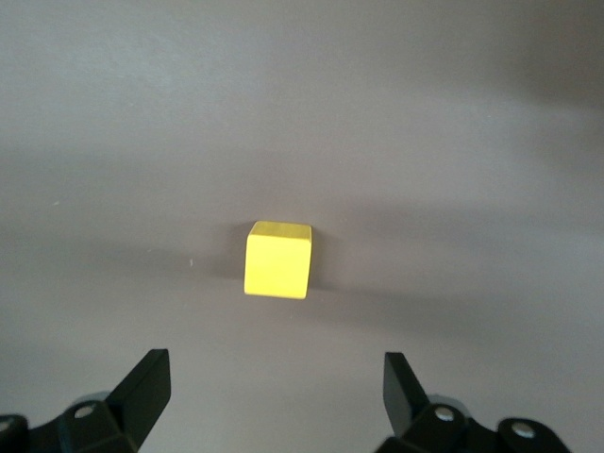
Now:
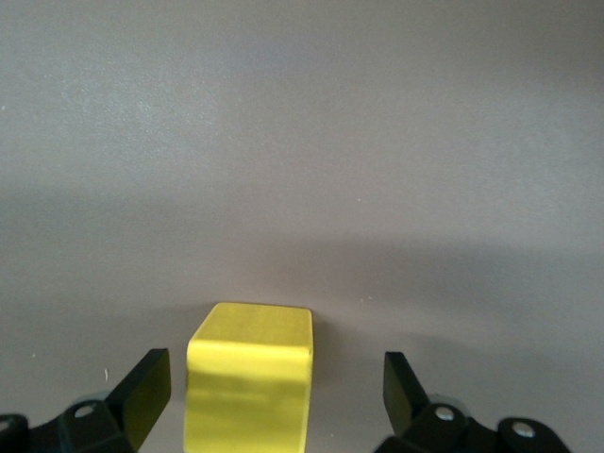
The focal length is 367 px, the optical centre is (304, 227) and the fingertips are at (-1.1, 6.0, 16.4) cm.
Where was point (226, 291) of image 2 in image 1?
[261, 214]
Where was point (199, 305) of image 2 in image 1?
[245, 222]
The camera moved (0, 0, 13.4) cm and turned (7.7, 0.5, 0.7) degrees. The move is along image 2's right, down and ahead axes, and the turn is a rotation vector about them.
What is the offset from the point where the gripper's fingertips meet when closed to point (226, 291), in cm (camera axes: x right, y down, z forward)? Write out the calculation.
Match in image 1: (261, 214)
Lens distortion: small
With the camera's turn undone = (261, 214) rotated by (-7.7, -0.5, -0.7) degrees = (258, 264)
Shift in x = 258 - 226 = 32 px
Pixels from centre = 258 - 304 = -46 px
Depth = (focal length * move right - pixels from centre * move ahead) / shift = (367 * 0 - (-46) * 13.4) / 32 = (0 - (-616.4)) / 32 = 616.4 / 32 = 19.3 cm
Right of the camera = (x - centre x) * depth / focal length = (226 - 304) * 19.3 / 367 = -4.1 cm
Down from the camera = (y - centre y) * depth / focal length = (291 - 227) * 19.3 / 367 = 3.4 cm
Offset = (right, down, depth) - fingertips = (-4.1, 3.4, 19.3) - (-1.1, 6.0, 16.4) = (-3.0, -2.6, 2.9) cm
Would closing now pinch that exact spot? no
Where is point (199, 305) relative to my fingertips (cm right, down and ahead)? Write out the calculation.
Match in image 1: (245, 222)
Lens distortion: small
With the camera's turn undone = (245, 222) rotated by (-7.7, -0.5, -0.7) degrees = (242, 272)
Shift in x = 242 - 199 = 43 px
Pixels from centre = 242 - 304 = -62 px
Depth = (focal length * move right - pixels from centre * move ahead) / shift = (367 * 0 - (-62) * 13.4) / 43 = (0 - (-830.8)) / 43 = 830.8 / 43 = 19.3 cm
Right of the camera = (x - centre x) * depth / focal length = (199 - 304) * 19.3 / 367 = -5.5 cm
Down from the camera = (y - centre y) * depth / focal length = (305 - 227) * 19.3 / 367 = 4.1 cm
Offset = (right, down, depth) - fingertips = (-5.5, 4.1, 19.3) - (-1.1, 6.0, 16.4) = (-4.4, -1.9, 2.9) cm
Would closing now pinch that exact spot? no
